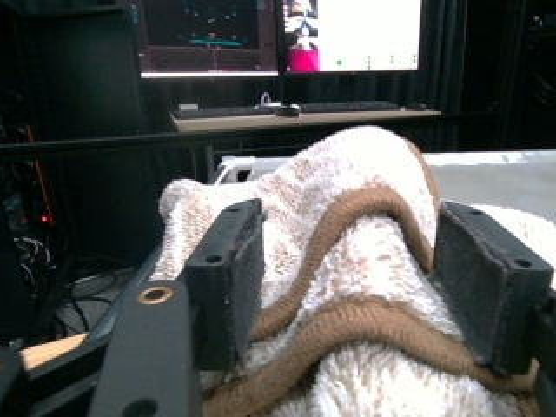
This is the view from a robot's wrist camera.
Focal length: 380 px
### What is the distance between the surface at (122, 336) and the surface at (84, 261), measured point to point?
~192.4cm

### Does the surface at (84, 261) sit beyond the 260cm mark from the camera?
no

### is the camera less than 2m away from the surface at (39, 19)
yes

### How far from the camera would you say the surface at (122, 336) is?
~6.1cm

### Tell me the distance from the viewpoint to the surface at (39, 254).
~152.4cm

